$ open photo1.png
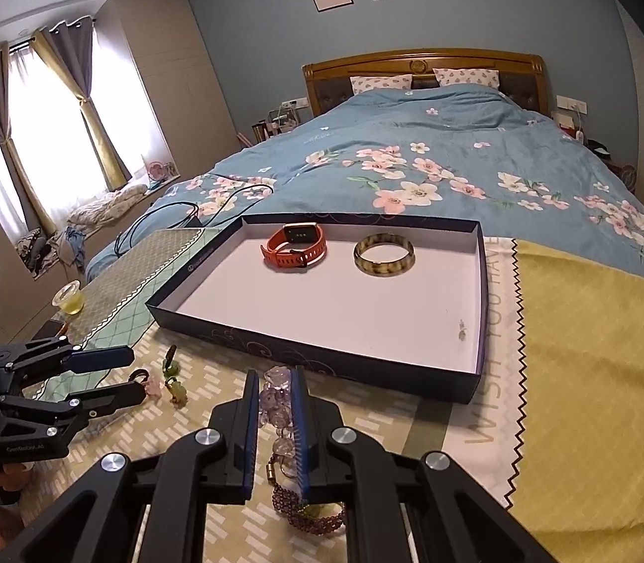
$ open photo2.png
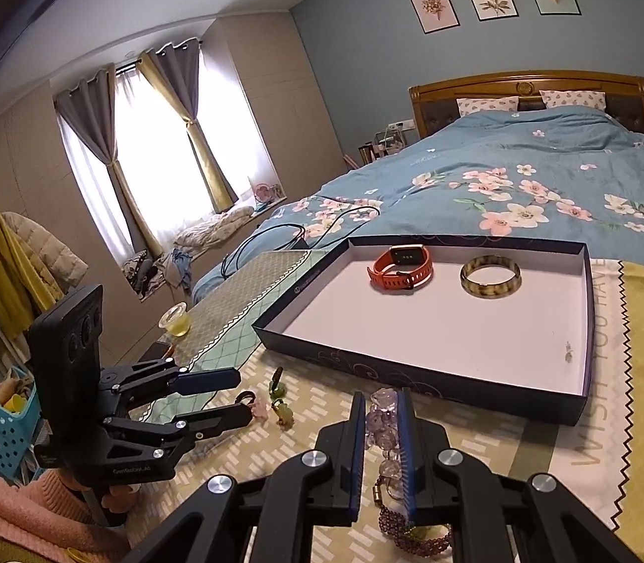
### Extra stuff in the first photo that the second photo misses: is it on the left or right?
right

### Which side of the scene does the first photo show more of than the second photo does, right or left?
right

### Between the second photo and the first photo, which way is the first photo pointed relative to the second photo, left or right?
right

